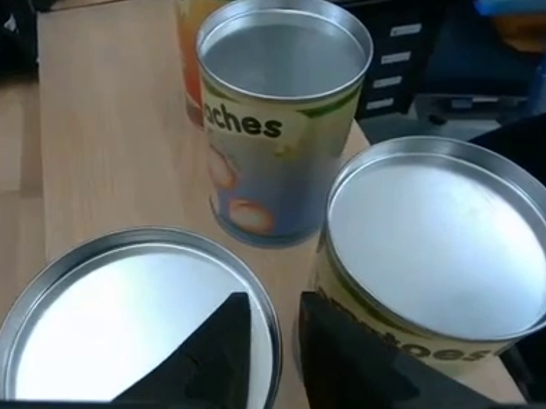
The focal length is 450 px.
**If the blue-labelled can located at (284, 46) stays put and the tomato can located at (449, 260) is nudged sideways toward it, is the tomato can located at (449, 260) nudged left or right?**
left

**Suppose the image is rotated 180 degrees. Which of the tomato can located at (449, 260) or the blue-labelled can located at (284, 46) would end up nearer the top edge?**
the tomato can

